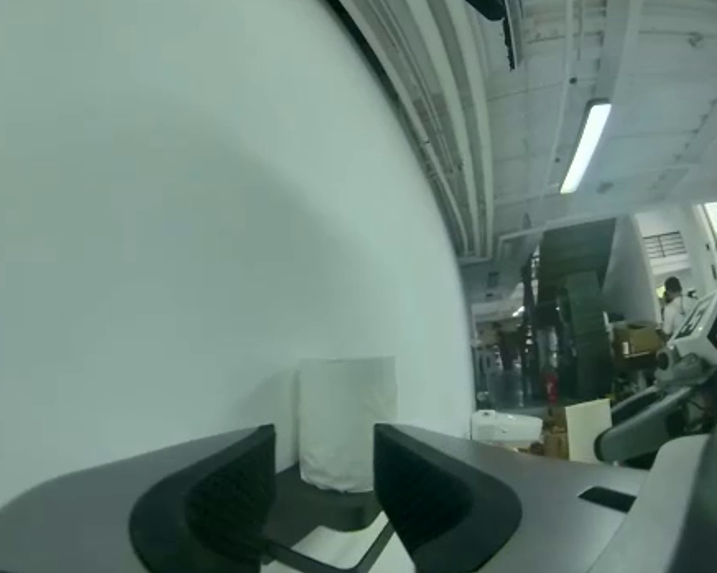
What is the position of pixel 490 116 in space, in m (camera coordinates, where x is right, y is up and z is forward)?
(1.004, 1.272, 1.606)

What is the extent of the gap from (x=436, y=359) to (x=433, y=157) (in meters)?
1.470

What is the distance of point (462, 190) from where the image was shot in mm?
2063

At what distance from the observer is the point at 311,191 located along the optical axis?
0.315 meters

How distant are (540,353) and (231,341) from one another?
432.9cm

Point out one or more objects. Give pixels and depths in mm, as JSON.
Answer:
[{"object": "roll", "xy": [346, 420], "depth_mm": 170}]

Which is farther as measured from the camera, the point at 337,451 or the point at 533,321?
the point at 533,321

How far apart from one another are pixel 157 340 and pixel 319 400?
0.126 meters

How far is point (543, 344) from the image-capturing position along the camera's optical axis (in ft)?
10.697

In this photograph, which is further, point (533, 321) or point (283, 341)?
point (533, 321)

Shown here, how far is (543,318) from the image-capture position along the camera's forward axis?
10.784 ft

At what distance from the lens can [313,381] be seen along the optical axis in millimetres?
188

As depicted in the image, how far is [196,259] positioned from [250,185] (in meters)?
0.101

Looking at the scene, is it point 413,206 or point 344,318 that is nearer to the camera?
point 344,318

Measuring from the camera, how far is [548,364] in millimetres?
3118

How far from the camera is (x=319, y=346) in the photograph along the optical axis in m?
0.264

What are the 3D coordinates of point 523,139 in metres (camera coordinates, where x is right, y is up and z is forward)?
(1.394, 1.240, 1.784)

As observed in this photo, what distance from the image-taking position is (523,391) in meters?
3.399
